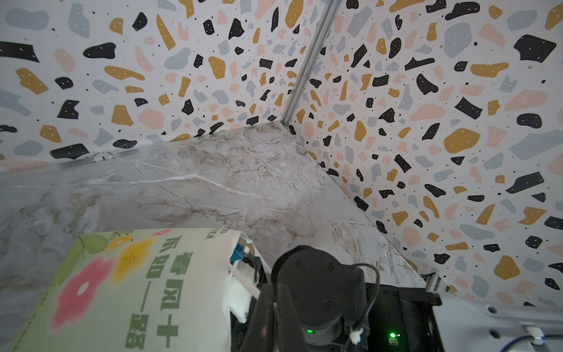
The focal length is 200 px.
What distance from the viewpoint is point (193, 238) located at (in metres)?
0.18

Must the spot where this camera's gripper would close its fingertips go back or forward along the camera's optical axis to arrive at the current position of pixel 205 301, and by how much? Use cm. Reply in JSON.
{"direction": "forward", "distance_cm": 5.7}

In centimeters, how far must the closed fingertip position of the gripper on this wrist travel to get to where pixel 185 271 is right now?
10.2

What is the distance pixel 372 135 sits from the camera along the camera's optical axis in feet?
2.09

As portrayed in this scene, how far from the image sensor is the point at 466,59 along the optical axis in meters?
0.45

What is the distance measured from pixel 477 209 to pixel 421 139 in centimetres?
21.7

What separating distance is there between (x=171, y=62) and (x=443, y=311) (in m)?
0.59

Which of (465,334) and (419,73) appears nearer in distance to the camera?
(465,334)

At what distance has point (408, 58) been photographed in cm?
52.0

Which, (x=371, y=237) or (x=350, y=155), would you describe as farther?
(x=350, y=155)

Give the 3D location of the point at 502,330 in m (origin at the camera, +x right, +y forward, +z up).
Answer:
(0.177, 0.154, -0.105)

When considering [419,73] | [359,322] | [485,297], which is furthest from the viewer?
[485,297]

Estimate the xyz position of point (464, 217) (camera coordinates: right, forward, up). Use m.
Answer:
(0.508, 0.536, -0.079)

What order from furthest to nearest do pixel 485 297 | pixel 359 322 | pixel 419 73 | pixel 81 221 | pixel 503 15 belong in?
pixel 485 297 > pixel 419 73 > pixel 503 15 > pixel 81 221 > pixel 359 322

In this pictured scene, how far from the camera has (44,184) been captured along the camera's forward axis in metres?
0.38

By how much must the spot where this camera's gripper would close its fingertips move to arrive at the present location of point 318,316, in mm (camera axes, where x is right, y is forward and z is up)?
(30, 50, -38)

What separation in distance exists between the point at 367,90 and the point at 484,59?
0.25 meters

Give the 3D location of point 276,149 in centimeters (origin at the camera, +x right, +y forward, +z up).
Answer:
(-0.6, 69.4, 11.9)

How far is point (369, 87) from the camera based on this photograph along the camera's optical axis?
0.60 m

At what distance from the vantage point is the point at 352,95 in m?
0.64

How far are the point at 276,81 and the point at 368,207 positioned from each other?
53.0cm

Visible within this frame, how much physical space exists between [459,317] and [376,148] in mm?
546

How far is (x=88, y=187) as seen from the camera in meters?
0.41

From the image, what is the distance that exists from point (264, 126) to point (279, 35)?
0.27 m

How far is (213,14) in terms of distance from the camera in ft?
1.40

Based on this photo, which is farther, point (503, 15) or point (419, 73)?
point (419, 73)

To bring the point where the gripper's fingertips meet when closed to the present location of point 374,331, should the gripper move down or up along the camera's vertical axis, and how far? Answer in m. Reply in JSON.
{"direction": "down", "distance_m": 0.078}
